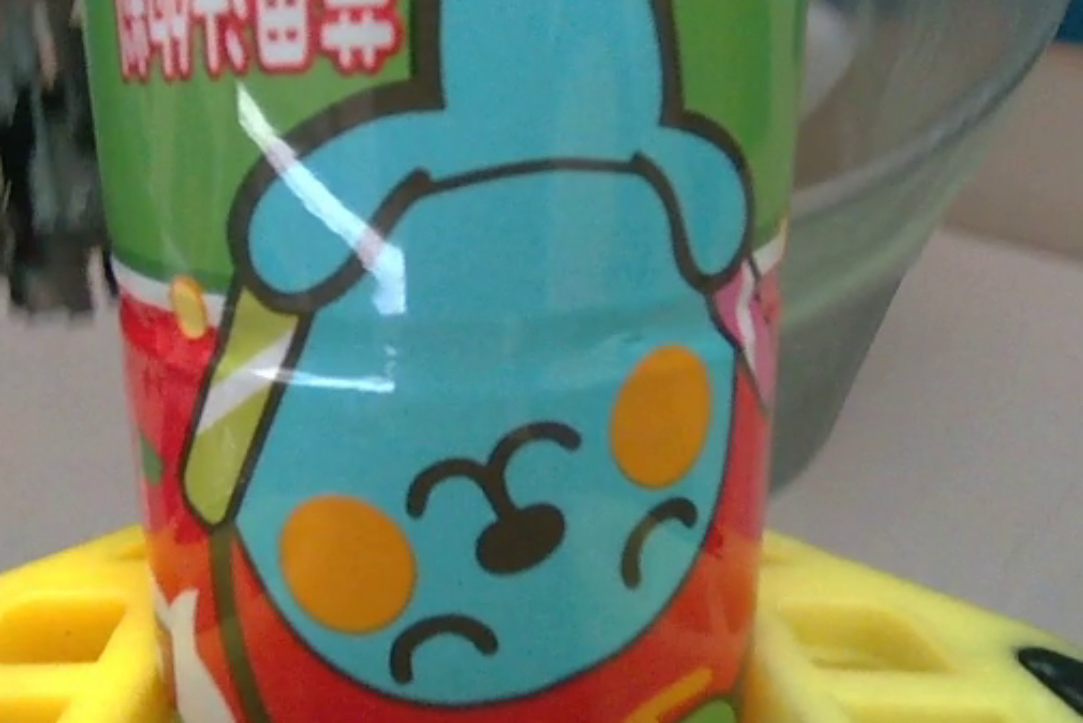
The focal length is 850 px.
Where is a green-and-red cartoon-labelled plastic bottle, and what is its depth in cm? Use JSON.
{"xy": [470, 230], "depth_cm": 5.2}
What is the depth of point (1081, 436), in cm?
41.3
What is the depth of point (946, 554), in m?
0.396
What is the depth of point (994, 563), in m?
0.390
